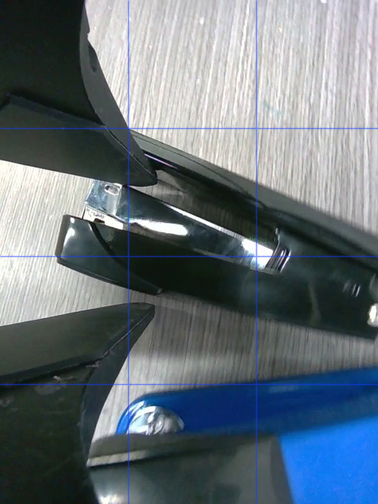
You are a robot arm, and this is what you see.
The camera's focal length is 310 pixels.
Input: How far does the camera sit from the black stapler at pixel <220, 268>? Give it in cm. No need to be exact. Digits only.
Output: 13
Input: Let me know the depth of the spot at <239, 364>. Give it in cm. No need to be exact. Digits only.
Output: 14
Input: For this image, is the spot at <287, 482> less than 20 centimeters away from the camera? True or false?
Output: true
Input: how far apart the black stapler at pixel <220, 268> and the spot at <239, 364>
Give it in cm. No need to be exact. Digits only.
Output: 5
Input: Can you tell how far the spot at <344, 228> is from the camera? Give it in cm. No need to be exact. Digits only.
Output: 13
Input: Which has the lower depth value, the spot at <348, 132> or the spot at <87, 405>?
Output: spot at <87, 405>
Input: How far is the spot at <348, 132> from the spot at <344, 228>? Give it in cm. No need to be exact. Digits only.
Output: 5
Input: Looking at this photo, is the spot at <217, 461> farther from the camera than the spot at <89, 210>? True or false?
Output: false
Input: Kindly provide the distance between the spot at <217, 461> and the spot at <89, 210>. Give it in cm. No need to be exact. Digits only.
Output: 11
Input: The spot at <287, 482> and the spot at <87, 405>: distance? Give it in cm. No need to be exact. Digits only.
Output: 6
